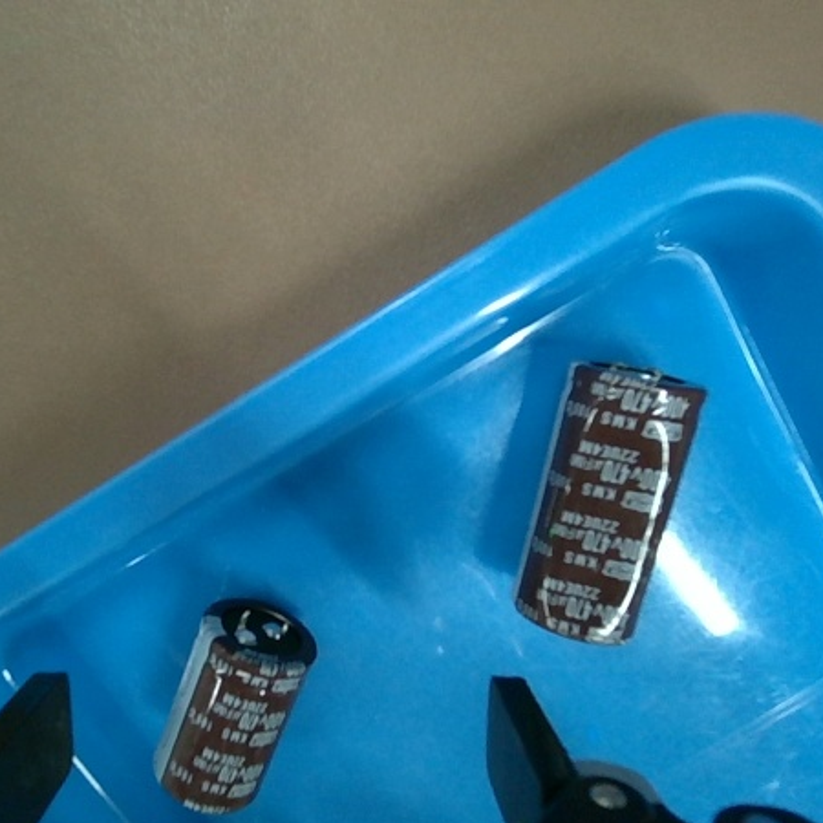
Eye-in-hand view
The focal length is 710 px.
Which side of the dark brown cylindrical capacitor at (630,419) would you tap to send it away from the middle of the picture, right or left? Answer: left
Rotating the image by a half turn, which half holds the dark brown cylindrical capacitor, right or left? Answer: left
